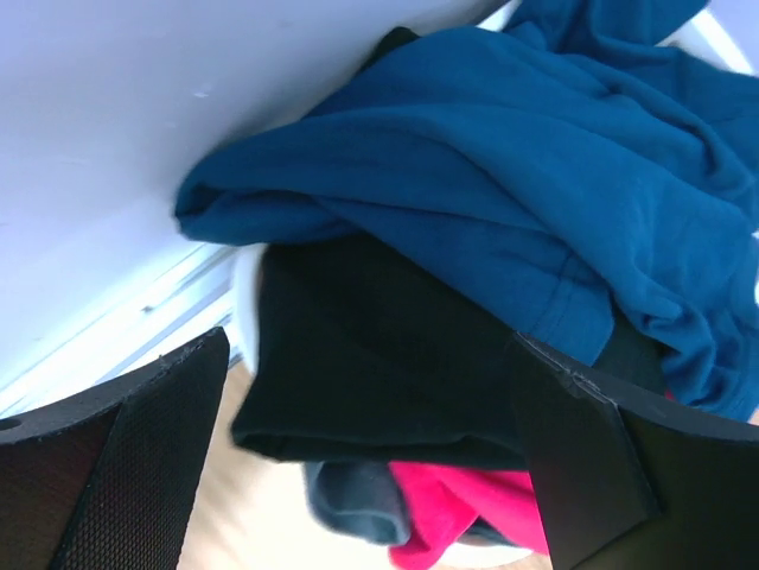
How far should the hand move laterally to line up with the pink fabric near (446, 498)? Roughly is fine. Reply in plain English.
The sideways correction needed to align the end effector with the pink fabric near (446, 498) is 3 centimeters to the right.
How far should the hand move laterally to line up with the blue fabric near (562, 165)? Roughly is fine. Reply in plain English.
The sideways correction needed to align the end effector with the blue fabric near (562, 165) is 8 centimeters to the right.
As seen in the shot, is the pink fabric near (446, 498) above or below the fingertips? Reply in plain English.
The pink fabric near (446, 498) appears below the fingertips in the shot.
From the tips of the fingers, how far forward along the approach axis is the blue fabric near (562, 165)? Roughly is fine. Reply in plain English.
The axial distance from the jaws to the blue fabric near (562, 165) is 8 centimeters.
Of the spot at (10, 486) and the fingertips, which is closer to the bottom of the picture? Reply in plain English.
The spot at (10, 486) is nearer the bottom of the picture than the fingertips.
